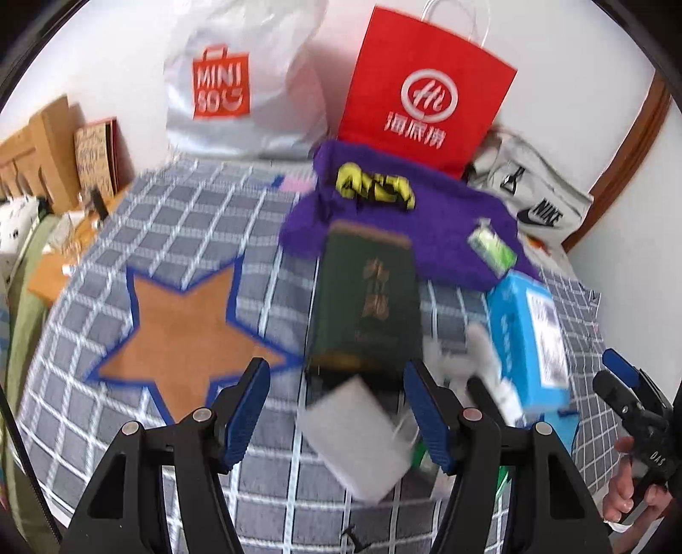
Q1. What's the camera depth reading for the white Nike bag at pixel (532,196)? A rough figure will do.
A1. 366 millimeters

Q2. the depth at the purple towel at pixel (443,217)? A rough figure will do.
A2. 364 millimeters

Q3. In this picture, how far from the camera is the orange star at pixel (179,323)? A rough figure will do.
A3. 196 millimeters

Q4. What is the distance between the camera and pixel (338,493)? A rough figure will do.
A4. 157 millimeters

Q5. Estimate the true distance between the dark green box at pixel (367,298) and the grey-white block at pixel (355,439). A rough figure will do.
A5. 102 millimeters

